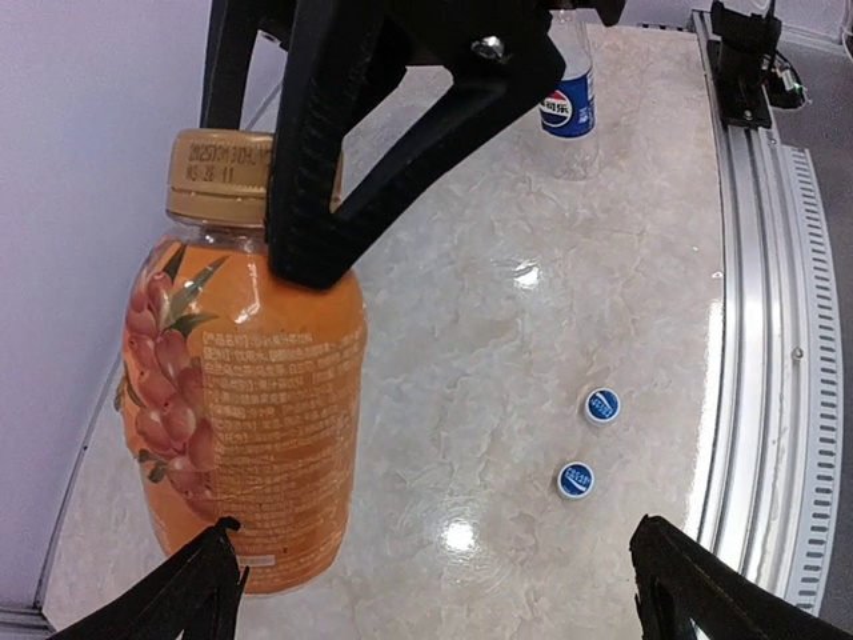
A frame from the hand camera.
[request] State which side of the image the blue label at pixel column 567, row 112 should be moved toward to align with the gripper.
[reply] left
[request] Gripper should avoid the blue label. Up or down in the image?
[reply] down
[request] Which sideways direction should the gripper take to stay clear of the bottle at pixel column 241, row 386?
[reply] right
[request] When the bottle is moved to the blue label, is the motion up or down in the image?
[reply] up
